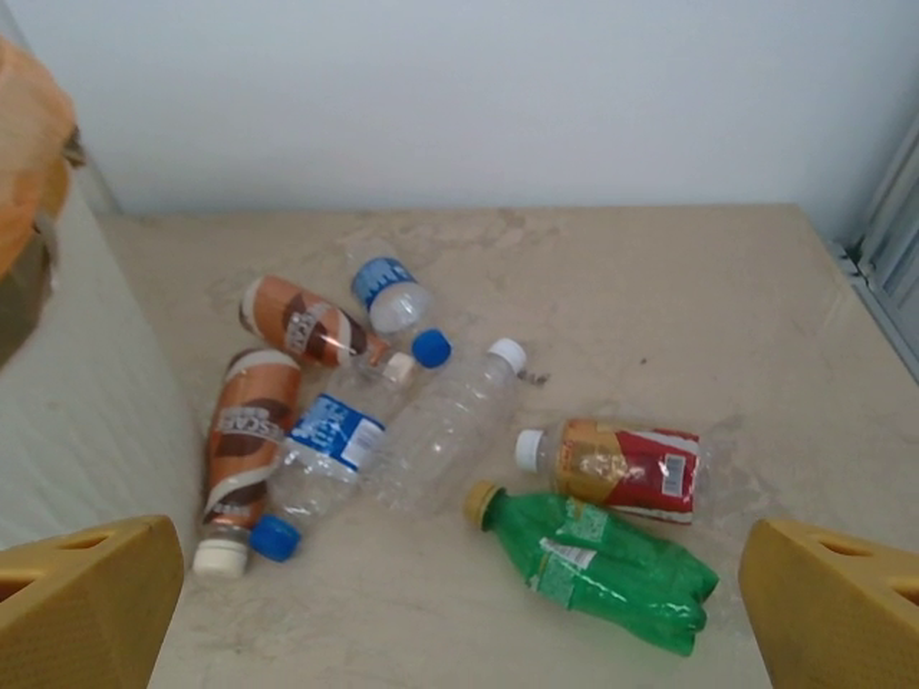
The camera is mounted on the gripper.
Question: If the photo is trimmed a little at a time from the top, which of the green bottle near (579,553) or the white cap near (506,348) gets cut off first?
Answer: the white cap

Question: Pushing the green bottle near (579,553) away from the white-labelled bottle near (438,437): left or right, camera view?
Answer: right

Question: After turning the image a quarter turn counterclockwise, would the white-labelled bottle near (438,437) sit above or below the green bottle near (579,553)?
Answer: below

